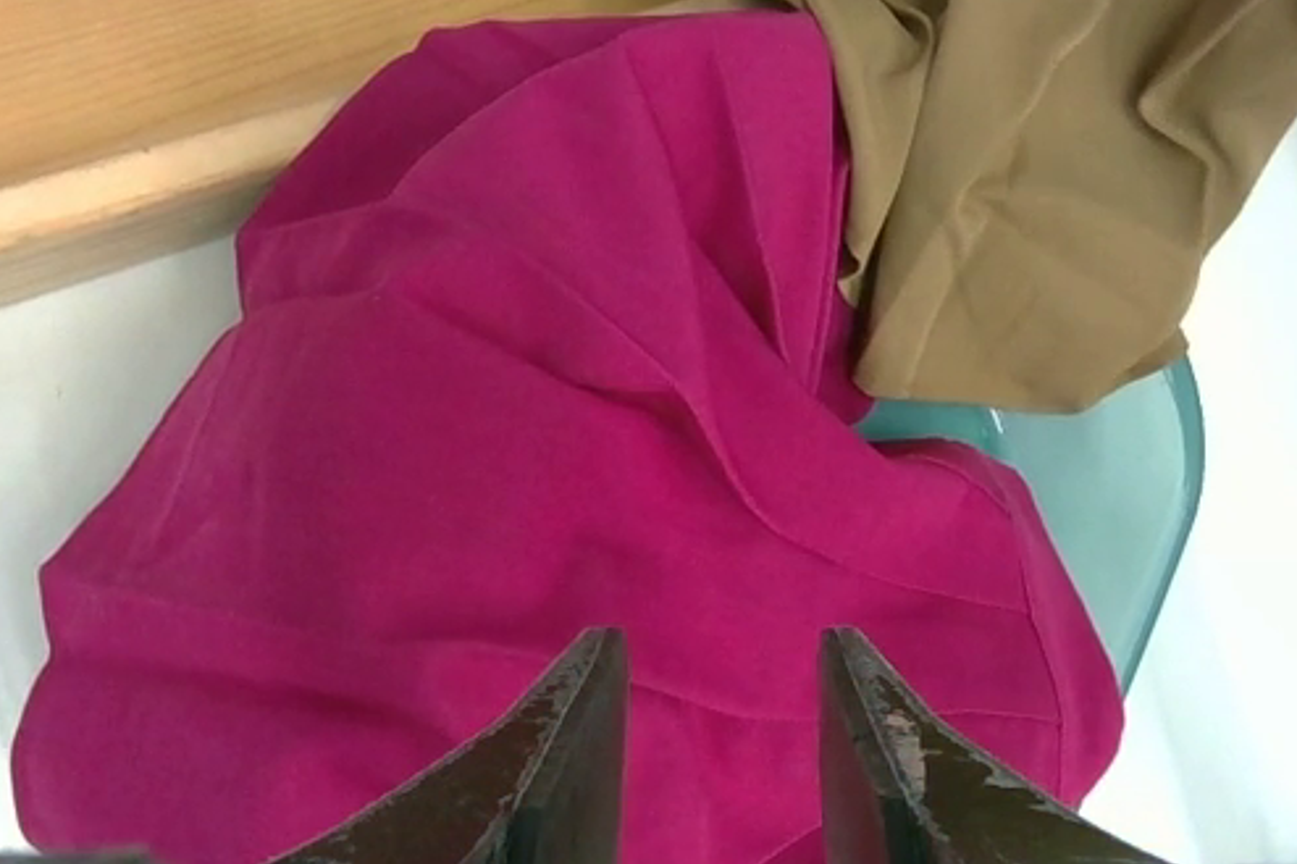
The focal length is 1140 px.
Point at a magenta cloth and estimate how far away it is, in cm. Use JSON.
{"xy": [505, 442], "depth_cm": 27.3}
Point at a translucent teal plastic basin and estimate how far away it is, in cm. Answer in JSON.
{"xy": [1106, 460], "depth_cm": 46.4}
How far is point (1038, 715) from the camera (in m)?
0.373
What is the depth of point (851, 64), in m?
0.361
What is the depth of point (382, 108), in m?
0.336
